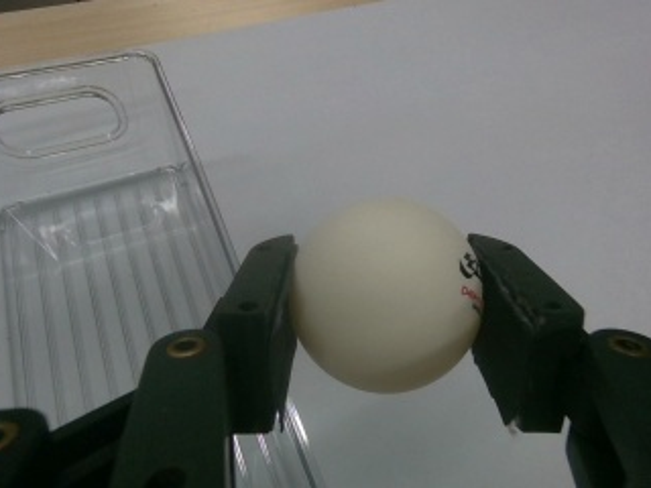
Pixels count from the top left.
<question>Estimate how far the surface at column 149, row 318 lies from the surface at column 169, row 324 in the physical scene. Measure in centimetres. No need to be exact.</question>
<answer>1 centimetre.</answer>
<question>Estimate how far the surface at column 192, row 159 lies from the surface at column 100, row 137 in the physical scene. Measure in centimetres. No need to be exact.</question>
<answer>5 centimetres.</answer>
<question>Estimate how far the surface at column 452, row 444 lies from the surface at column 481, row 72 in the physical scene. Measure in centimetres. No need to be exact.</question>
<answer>26 centimetres.</answer>
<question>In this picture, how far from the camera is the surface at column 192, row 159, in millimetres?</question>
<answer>244 millimetres.</answer>
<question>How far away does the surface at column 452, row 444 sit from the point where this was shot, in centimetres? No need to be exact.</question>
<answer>19 centimetres.</answer>
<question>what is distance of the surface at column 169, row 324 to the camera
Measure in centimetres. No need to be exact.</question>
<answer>21 centimetres.</answer>
